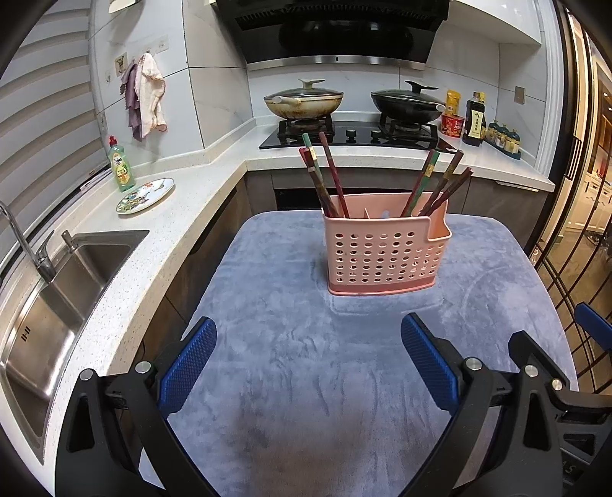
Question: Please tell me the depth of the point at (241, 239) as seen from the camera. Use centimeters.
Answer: 50.7 cm.

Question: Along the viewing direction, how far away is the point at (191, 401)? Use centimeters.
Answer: 24.3 cm.

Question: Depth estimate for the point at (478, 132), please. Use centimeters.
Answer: 78.0 cm.

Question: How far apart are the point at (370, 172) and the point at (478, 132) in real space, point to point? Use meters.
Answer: 0.672 m.

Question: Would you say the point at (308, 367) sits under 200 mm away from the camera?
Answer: No.

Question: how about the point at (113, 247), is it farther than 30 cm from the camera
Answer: Yes.

